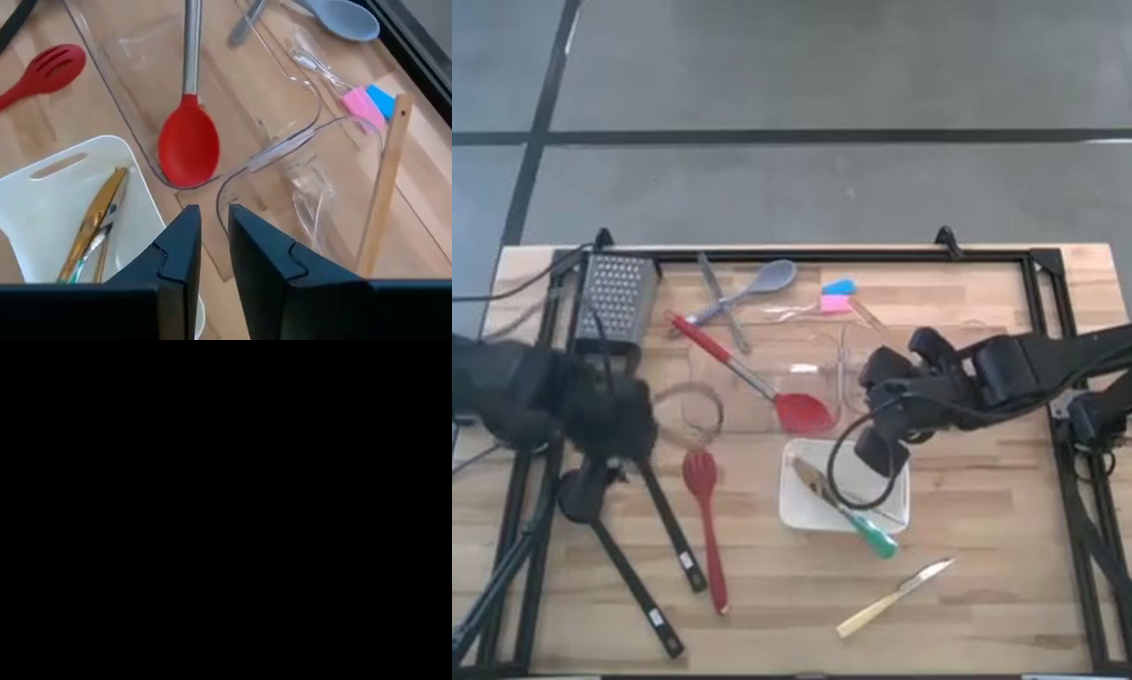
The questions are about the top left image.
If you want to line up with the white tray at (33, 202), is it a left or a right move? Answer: Left
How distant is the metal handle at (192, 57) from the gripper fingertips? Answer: 27.9 centimetres
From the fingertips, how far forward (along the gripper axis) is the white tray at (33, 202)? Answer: 19.1 centimetres
